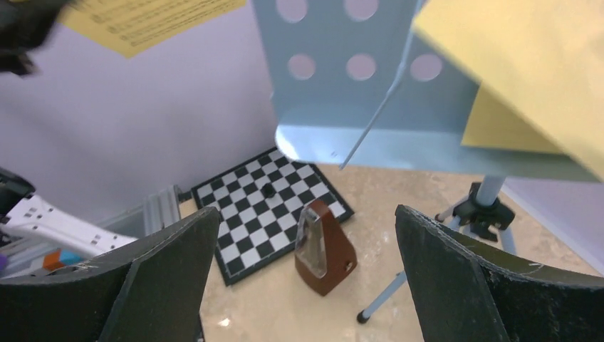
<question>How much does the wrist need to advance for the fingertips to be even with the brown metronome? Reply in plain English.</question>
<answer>18.5 centimeters ahead.</answer>
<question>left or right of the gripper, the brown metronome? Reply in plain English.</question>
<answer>Going by the photo, right.</answer>
